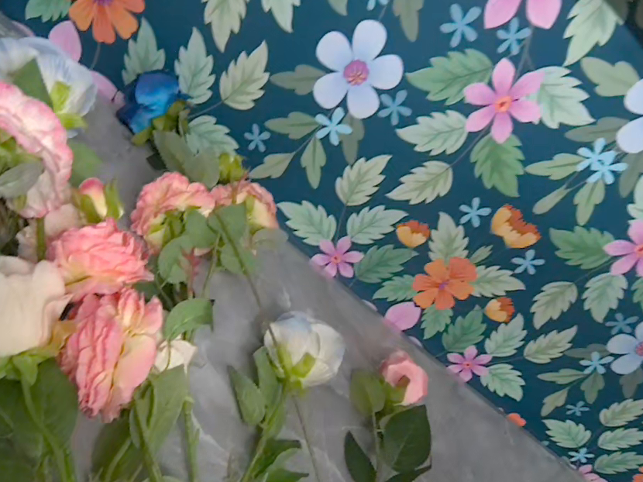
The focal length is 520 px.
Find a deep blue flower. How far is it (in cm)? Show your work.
Location: (151, 98)
Edge pixels: (122, 122), (173, 75)
Span in pixels = sqrt((173 - 122)^2 + (122 - 75)^2) = 69 px
Real span: about 6.7 cm
Depth = focal length * real span / span in pixels = 520 * 6.7 / 69 = 50.5 cm
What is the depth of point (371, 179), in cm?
58.9
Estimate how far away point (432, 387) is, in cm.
65.6
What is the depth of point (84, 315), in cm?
30.8
